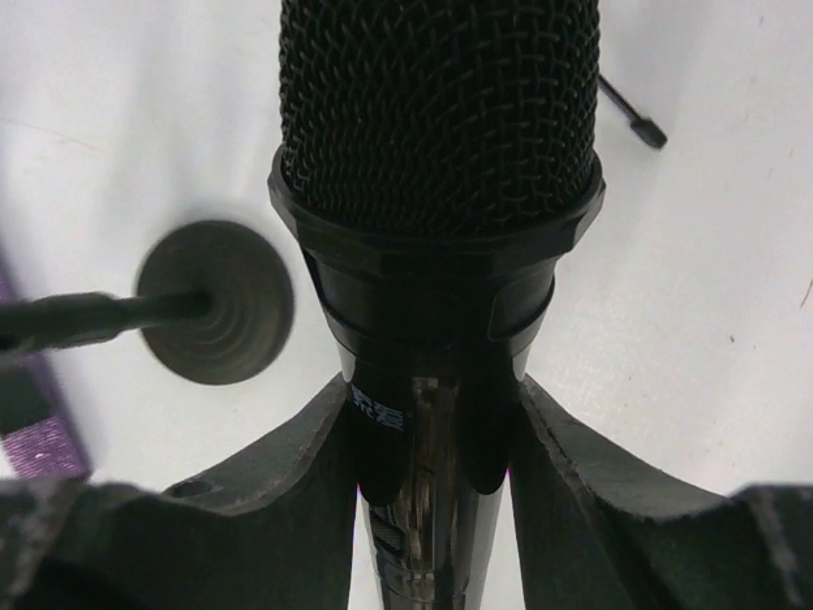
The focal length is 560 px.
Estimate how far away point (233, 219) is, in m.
0.373
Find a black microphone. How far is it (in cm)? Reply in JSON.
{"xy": [438, 185], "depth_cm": 7.7}
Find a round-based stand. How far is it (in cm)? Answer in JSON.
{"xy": [215, 260], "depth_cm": 36.1}
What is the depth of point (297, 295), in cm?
37.2
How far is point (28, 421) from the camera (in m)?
0.172
